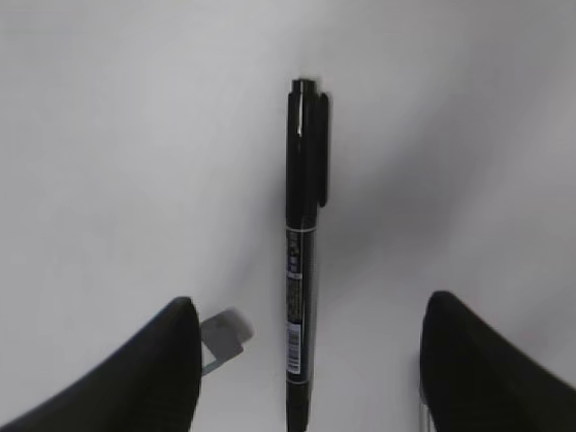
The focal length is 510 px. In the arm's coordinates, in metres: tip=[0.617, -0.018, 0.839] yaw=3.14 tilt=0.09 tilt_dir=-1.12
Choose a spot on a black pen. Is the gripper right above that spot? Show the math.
Black pen: at (307, 186)
Going straight down, the gripper lands at: (317, 242)
Offset right in the image ≈ -0.004 m
Offset up in the image ≈ 0.022 m
Image right, in the arm's axes = (cos(yaw), sin(yaw)) = (cos(3.14), sin(3.14)) = (-1.000, 0.002)
Image up, in the arm's axes = (-sin(yaw), cos(yaw)) = (-0.002, -1.000)
Move = offset right · image right + offset up · image up = -0.004 · (-1.000, 0.002) + 0.022 · (-0.002, -1.000) = (0.004, -0.022) m
Target = tip + move = (0.617, -0.018) + (0.004, -0.022) = (0.621, -0.040) m
Distance to move = √(0.004² + (-0.022)²) = 0.022 m
Lined up (within 0.02 m)? 0.022 ≥ 0.02, so no
